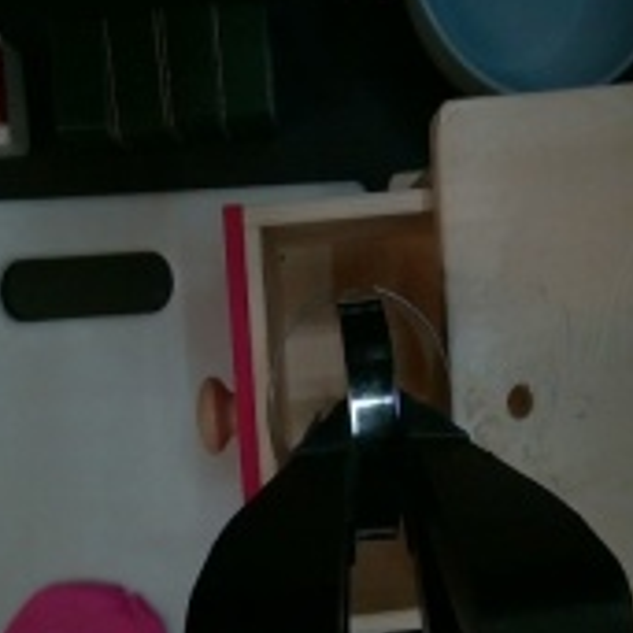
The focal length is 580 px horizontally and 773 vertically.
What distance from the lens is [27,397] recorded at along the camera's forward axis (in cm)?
30.5

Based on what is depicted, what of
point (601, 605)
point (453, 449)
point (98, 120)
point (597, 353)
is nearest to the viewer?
point (601, 605)

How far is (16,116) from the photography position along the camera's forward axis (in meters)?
0.30

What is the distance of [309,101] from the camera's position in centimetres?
31.7

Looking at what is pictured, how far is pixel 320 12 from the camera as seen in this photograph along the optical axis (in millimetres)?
319

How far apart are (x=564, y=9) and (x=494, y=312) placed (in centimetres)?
18.6

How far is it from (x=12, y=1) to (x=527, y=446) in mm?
303

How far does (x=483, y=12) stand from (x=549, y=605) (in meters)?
0.29

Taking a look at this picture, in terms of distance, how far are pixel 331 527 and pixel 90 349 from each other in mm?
253

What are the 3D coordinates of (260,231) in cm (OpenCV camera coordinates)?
(-2.1, -2.4, 22.1)

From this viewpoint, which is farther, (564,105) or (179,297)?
(179,297)

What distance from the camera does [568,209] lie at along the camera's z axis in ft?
0.63

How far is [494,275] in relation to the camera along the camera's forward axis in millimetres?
189

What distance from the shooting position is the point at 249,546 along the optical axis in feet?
0.27

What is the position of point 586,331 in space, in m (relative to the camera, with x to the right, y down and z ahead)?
(0.090, 0.004, 0.190)

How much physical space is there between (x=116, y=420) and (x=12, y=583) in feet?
0.27

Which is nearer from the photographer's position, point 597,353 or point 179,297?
point 597,353

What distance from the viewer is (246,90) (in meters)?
0.28

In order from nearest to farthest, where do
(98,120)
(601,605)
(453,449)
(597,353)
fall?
(601,605), (453,449), (597,353), (98,120)

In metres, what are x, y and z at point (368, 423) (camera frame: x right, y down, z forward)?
(0.011, 0.016, 0.117)

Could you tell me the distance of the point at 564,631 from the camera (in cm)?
6.8

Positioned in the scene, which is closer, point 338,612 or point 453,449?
point 338,612

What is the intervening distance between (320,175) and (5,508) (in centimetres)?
21.1
